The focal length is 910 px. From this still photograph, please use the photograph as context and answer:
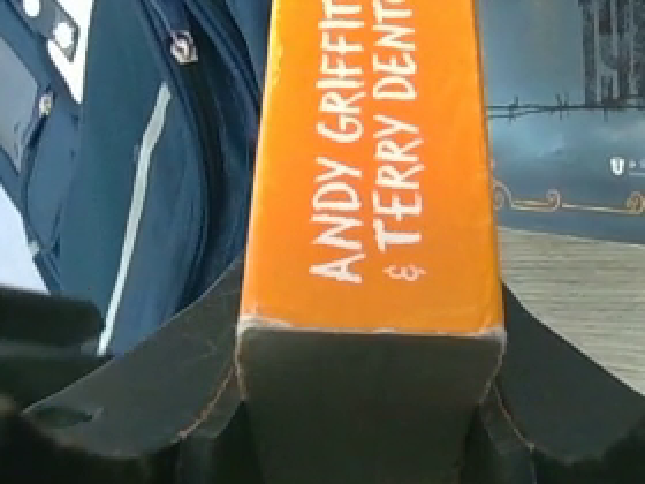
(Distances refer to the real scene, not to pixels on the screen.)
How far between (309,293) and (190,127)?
30.6 centimetres

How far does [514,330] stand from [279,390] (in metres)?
0.030

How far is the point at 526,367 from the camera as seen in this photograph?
0.293 ft

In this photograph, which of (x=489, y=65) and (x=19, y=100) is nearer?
(x=489, y=65)

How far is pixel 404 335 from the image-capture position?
0.248ft

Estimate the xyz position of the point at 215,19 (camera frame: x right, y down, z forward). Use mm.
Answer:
(-44, -92, 370)

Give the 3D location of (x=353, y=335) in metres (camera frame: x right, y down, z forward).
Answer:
(0.003, 0.008, 0.076)

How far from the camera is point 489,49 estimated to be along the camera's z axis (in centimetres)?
29.5

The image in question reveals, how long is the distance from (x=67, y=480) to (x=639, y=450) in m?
0.028

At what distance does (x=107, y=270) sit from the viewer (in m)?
0.471

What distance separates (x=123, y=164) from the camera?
43.2cm

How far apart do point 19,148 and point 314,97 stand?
0.544 metres

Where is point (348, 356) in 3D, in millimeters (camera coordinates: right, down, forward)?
(2, 10, 79)

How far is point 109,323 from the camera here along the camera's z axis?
0.459 metres

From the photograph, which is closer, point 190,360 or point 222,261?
point 190,360

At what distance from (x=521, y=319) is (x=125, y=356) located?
4.4 centimetres

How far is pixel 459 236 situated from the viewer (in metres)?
0.080

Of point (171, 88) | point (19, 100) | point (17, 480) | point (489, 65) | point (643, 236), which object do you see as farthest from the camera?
point (19, 100)

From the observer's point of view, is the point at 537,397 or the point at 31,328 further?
the point at 31,328

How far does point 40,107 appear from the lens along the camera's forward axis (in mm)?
544

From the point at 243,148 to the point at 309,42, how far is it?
0.954 ft

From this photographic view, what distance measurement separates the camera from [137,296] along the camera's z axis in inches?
16.89

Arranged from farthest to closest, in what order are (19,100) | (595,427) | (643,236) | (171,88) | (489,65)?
(19,100) > (171,88) > (489,65) > (643,236) > (595,427)
